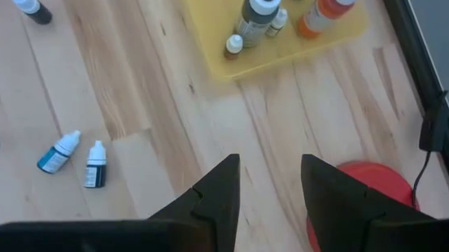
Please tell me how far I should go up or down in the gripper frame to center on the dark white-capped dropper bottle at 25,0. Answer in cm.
7.4 centimetres up
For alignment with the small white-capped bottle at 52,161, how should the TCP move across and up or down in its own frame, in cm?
20.3 centimetres left / 7.5 centimetres down
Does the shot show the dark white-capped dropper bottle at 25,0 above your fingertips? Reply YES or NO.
YES
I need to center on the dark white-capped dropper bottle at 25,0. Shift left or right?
left
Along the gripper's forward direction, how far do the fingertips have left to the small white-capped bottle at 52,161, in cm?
~13.1 centimetres
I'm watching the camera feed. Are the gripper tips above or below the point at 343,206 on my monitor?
above
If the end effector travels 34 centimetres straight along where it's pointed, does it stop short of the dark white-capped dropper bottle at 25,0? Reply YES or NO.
NO
